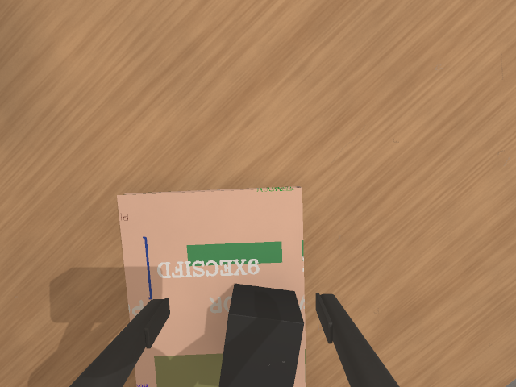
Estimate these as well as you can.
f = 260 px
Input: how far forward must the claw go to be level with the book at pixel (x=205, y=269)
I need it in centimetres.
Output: 6.3
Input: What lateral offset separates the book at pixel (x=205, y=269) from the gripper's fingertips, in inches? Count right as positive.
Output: -1.2
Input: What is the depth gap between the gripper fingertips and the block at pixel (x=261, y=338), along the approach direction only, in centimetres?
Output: 2.5
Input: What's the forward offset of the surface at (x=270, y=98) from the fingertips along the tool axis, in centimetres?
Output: 7.6
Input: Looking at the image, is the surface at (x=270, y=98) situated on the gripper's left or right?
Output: right
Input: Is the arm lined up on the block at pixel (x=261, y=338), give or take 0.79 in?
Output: No.
